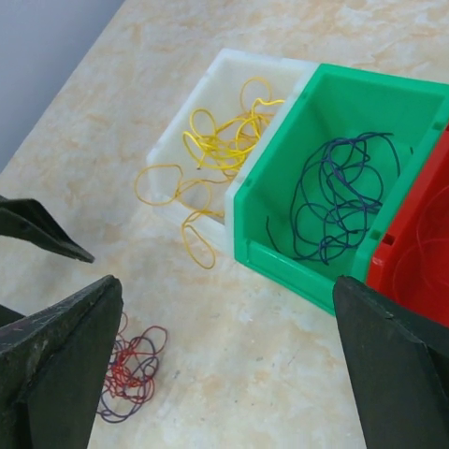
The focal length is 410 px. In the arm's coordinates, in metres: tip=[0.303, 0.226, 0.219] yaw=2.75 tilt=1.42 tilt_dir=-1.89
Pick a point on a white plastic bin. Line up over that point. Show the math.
White plastic bin: at (236, 65)
Where the gripper would land: (348, 375)
Offset right in the image ≈ -0.056 m
Offset up in the image ≈ 0.291 m
Image right, in the arm's axes = (cos(yaw), sin(yaw)) = (cos(2.75), sin(2.75)) = (-0.924, 0.382)
Image up, in the arm's axes = (-sin(yaw), cos(yaw)) = (-0.382, -0.924)
Move = offset right × image right + offset up × image up = -0.056 × (-0.924, 0.382) + 0.291 × (-0.382, -0.924) = (-0.059, -0.290) m
Goal = tip + move = (0.303, 0.226) + (-0.059, -0.290) = (0.244, -0.064) m
Distance to move = √((-0.059)² + (-0.290)²) = 0.296 m
Already lined up (within 0.02 m)? 0.296 ≥ 0.02, so no
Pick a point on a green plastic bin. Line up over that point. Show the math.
Green plastic bin: at (354, 102)
Where the gripper would land: (348, 375)
Offset right in the image ≈ 0.048 m
Offset up in the image ≈ 0.208 m
Image right, in the arm's axes = (cos(yaw), sin(yaw)) = (cos(2.75), sin(2.75)) = (-0.924, 0.382)
Image up, in the arm's axes = (-sin(yaw), cos(yaw)) = (-0.382, -0.924)
Move = offset right × image right + offset up × image up = 0.048 × (-0.924, 0.382) + 0.208 × (-0.382, -0.924) = (-0.124, -0.174) m
Goal = tip + move = (0.303, 0.226) + (-0.124, -0.174) = (0.179, 0.052) m
Distance to move = √((-0.124)² + (-0.174)²) = 0.214 m
Already lined up (within 0.02 m)? 0.214 ≥ 0.02, so no
